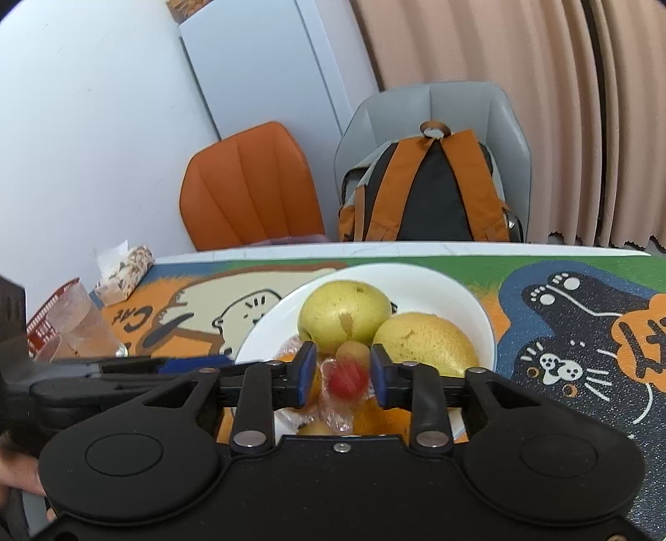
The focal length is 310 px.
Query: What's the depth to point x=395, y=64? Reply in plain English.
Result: Point x=395, y=64 sits about 1.101 meters away.
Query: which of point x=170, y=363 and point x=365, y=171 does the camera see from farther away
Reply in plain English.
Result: That would be point x=365, y=171.
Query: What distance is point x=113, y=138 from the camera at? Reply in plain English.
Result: 0.703 meters.
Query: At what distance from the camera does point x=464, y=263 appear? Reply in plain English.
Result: 0.330 meters.
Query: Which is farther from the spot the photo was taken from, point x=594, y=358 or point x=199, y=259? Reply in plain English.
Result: That would be point x=199, y=259.
